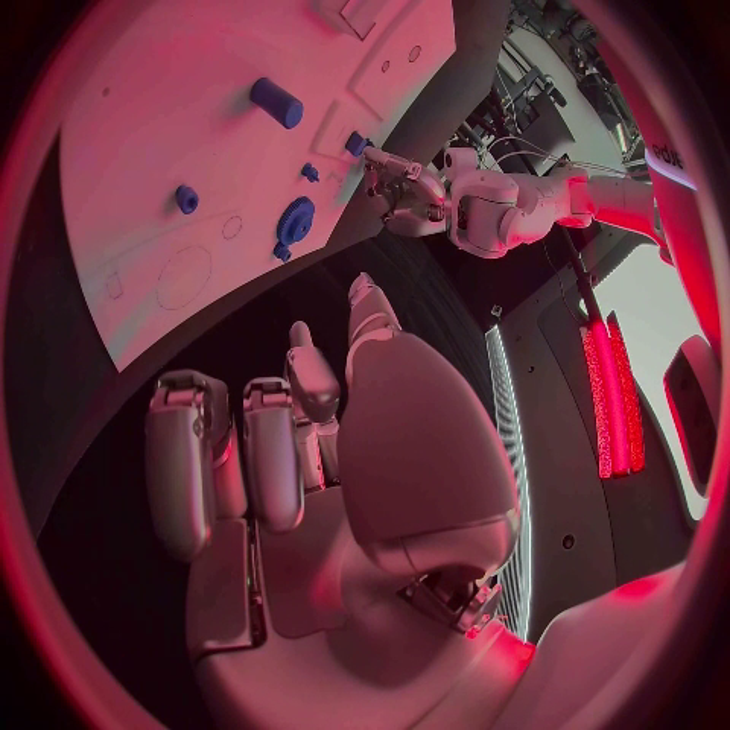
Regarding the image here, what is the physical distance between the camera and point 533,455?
3.820 feet

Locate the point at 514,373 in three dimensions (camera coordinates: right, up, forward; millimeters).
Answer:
(1627, -68, 1787)

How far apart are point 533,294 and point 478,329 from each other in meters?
0.932

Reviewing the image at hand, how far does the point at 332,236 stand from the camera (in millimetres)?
423

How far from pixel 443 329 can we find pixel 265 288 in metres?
1.595

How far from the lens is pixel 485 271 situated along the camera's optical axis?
227.0cm

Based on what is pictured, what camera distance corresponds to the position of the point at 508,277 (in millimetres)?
2213

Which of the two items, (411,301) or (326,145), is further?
(411,301)

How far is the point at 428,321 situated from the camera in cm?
150.4

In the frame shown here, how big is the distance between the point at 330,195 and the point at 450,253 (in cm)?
253.5

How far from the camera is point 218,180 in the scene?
110 mm

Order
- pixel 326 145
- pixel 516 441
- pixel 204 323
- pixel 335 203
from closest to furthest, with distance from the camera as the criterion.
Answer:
pixel 326 145
pixel 204 323
pixel 335 203
pixel 516 441

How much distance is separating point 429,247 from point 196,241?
2.671 meters

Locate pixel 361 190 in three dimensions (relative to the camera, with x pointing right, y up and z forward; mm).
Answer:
(3, 281, 356)

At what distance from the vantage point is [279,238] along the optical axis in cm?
24.1

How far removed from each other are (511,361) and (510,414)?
629mm

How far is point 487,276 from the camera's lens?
2.281m

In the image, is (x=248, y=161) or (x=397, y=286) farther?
(x=397, y=286)

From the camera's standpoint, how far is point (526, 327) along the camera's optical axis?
1.965 metres

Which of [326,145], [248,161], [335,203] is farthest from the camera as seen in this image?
[335,203]

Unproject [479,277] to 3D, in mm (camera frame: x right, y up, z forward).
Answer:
(1565, 915, 2308)

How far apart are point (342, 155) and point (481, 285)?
2735 mm
